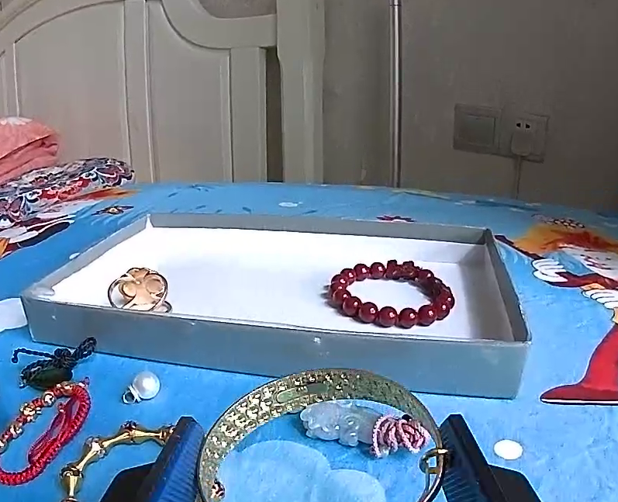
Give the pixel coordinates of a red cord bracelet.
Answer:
[39,445]

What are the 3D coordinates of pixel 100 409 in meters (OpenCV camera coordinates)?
(-0.104, 0.075, 0.210)

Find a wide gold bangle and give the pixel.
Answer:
[319,472]

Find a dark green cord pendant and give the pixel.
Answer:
(51, 372)

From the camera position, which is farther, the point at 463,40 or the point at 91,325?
the point at 463,40

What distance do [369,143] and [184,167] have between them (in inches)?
17.37

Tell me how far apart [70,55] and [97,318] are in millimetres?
1213

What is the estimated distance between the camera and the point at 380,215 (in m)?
0.501

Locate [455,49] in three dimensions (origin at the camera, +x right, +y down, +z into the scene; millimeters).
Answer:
(266, -382, 809)

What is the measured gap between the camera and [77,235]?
47.0 centimetres

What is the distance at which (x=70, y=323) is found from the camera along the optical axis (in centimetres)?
25.4

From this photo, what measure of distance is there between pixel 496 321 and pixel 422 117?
2.253 ft

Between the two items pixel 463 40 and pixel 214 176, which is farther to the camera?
pixel 214 176

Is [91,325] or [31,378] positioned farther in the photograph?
[91,325]

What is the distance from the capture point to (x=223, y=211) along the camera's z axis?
0.523 meters

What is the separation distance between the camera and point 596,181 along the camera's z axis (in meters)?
0.764

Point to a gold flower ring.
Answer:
(140, 290)

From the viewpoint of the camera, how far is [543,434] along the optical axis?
185 mm

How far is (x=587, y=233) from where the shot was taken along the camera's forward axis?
0.462 metres

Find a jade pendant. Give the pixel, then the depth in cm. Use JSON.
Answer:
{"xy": [342, 426], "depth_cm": 18.7}

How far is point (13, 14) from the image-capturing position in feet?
3.869

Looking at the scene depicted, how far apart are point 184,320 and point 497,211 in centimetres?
40.9

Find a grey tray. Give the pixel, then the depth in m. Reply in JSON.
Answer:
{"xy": [272, 348], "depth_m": 0.226}
